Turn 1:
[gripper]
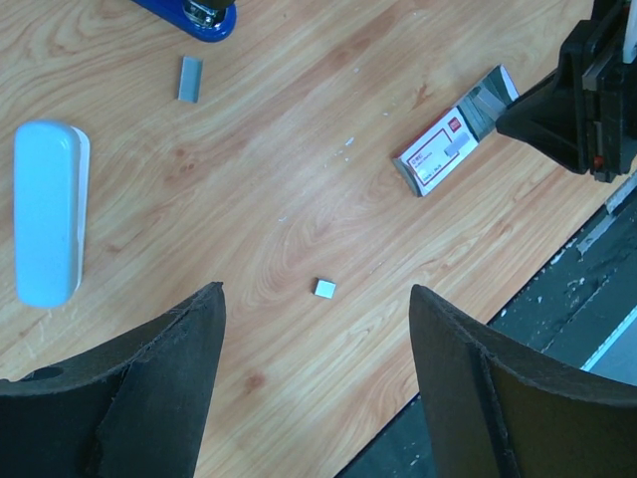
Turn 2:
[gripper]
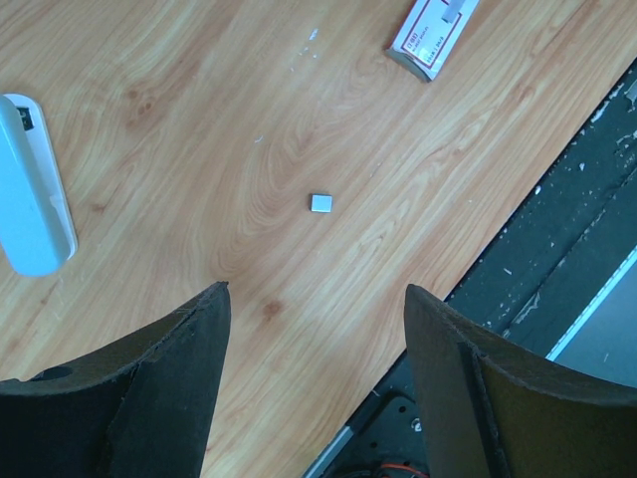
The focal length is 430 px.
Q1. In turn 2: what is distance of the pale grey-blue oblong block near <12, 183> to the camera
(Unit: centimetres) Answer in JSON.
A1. {"answer_cm": 23.1}

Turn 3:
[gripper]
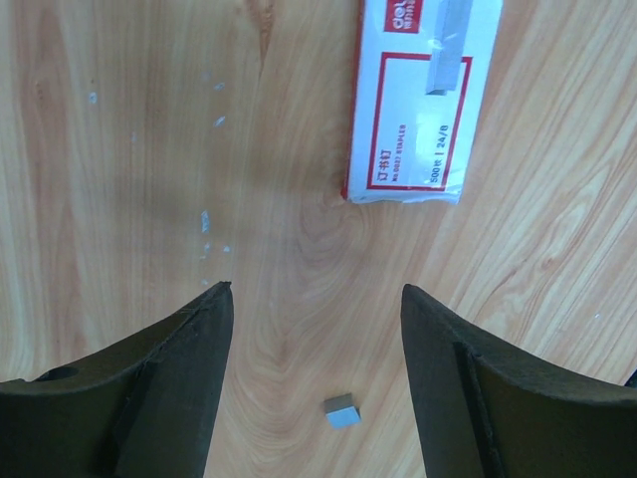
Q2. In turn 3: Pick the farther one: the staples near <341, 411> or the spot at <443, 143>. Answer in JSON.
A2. {"answer": "staples near <341, 411>"}

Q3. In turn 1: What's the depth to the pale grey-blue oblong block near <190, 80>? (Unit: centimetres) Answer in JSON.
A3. {"answer_cm": 28.8}

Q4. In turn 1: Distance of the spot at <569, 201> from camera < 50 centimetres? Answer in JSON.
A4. {"answer": true}

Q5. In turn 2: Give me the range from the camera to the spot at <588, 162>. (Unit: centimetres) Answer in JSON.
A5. {"answer_cm": 35.6}

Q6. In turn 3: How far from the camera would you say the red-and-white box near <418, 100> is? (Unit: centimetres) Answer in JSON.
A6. {"answer_cm": 12.9}

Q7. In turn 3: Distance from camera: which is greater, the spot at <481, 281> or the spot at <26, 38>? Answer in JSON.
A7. {"answer": "spot at <481, 281>"}

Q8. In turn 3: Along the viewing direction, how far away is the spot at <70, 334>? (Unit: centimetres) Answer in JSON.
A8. {"answer_cm": 18.2}

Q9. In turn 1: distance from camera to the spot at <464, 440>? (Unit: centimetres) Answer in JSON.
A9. {"answer_cm": 9.4}

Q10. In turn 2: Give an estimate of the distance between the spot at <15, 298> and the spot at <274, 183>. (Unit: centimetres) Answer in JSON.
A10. {"answer_cm": 19.3}

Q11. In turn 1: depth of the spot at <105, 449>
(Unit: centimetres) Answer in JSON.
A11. {"answer_cm": 6.4}

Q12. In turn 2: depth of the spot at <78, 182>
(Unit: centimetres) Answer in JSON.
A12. {"answer_cm": 28.2}

